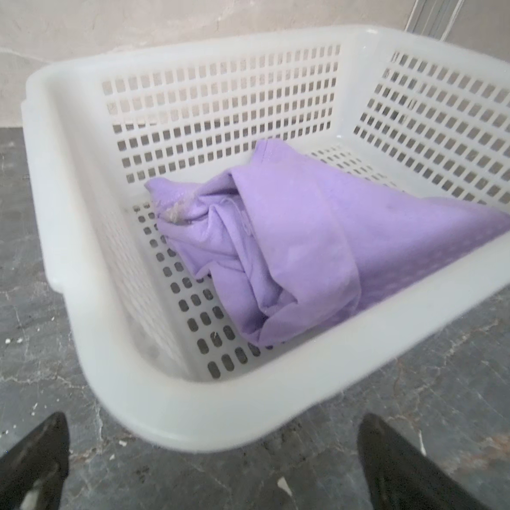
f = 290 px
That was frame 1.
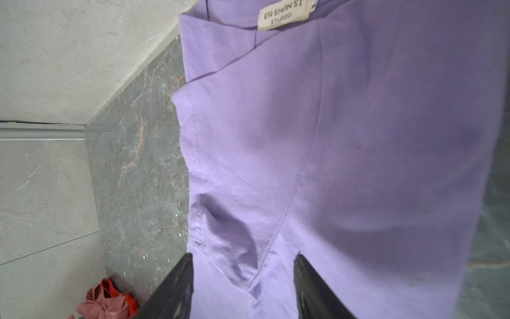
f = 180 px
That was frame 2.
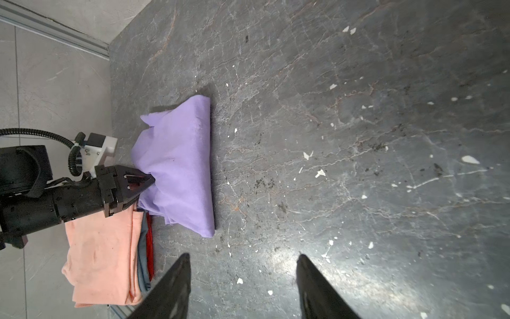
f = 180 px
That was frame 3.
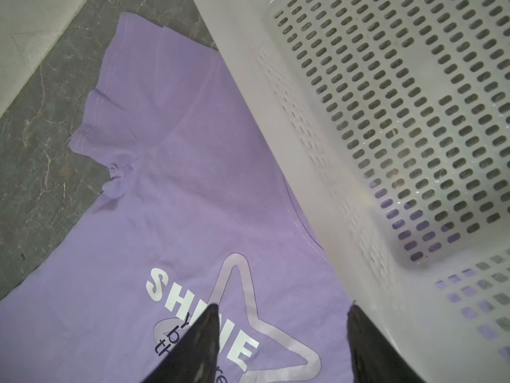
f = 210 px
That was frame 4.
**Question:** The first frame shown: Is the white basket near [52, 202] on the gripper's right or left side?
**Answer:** left

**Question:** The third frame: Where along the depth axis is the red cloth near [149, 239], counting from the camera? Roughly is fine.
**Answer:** roughly 416 mm

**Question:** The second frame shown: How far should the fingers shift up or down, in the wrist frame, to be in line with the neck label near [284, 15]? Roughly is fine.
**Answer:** 114 mm up

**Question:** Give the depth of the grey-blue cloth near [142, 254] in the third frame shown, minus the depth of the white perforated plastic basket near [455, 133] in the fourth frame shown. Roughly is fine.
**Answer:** 214 mm

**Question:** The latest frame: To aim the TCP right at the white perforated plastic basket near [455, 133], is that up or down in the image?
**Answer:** up

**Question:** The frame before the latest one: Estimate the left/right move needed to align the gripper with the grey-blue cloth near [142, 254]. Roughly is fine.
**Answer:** 217 mm to the left

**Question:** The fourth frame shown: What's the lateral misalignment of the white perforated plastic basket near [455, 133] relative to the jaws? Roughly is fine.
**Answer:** 142 mm to the right

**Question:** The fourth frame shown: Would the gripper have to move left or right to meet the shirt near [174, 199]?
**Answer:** left

